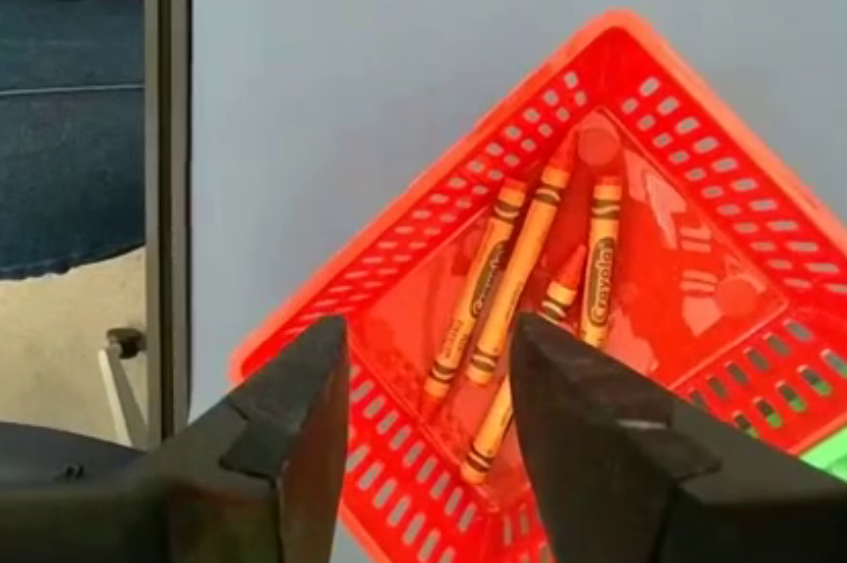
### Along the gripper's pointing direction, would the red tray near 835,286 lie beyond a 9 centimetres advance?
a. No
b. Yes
a.

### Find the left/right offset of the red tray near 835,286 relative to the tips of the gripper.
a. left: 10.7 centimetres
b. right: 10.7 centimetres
b.

